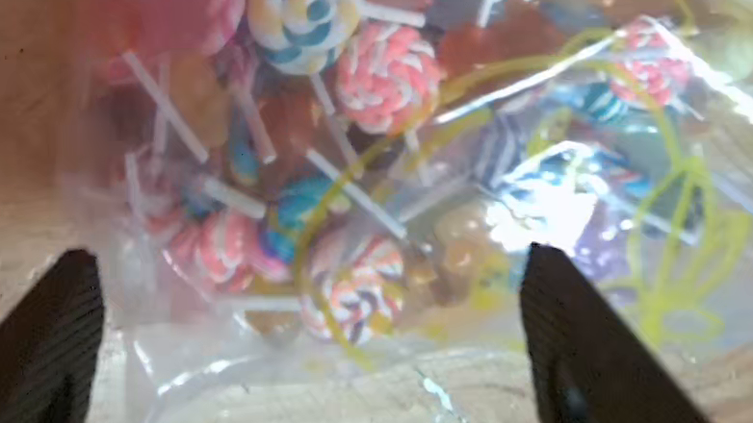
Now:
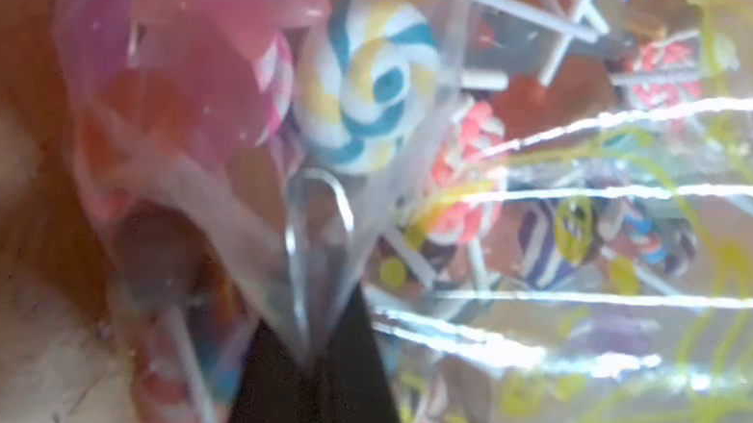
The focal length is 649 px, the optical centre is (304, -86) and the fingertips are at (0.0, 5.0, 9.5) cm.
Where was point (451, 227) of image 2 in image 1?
[380, 120]
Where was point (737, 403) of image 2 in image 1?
[686, 307]
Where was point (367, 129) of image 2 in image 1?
[301, 40]
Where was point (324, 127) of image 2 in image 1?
[270, 35]
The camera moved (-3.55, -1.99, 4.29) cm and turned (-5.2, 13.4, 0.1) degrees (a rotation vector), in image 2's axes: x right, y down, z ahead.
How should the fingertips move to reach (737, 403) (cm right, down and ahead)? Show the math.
In image 1: (686, 307)
Lens distortion: small
Without the rotation = (686, 307) rotated by (5.2, -13.4, -0.1) degrees = (492, 197)
Disparity in x = 492 - 737 = -245 px
Pixels from centre = 492 - 304 = 188 px
Depth = (focal length * move right - pixels from centre * move ahead) / disparity = (649 * (-3.55) - 188 * 4.29) / (-245) = (-2303.95 - 806.52) / (-245) = -3110.47 / (-245) = 12.7 cm
Right of the camera: about 8.5 cm
Down from the camera: about 9.0 cm
Offset = (right, down, depth) - fingertips = (8.5, 9.0, 12.7) - (0.0, 5.0, 9.5) = (8.5, 4.0, 3.2) cm
Between the fingers? no
